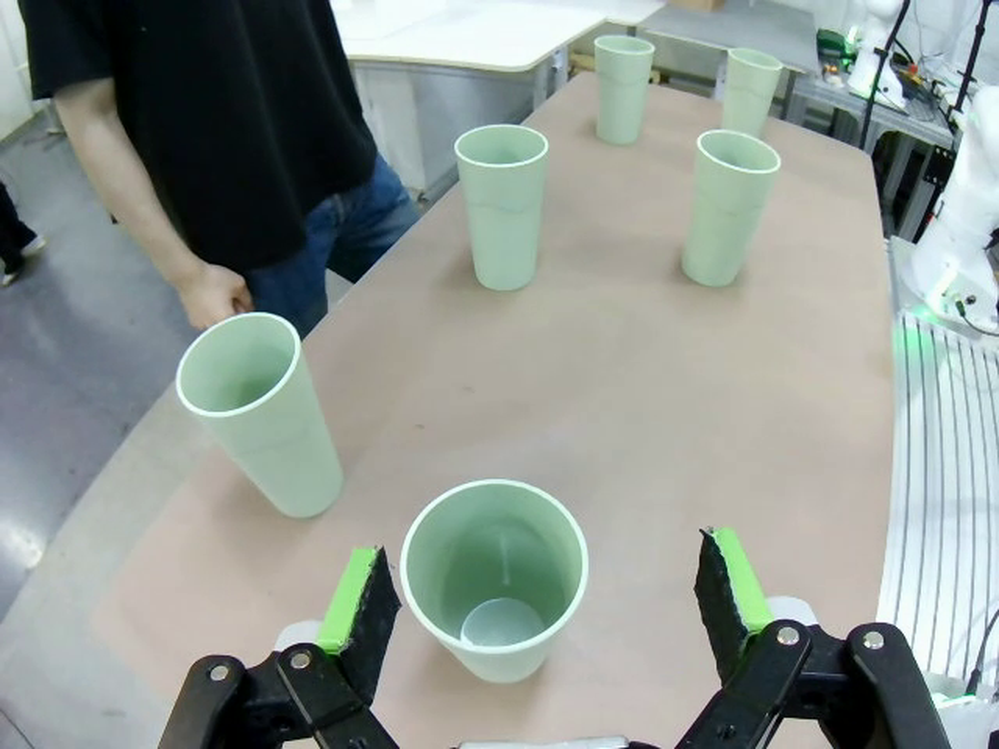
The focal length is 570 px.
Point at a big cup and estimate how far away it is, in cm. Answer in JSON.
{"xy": [494, 198], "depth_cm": 50.3}
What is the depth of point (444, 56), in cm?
113.9
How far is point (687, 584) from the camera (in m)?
0.40
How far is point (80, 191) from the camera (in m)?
2.73
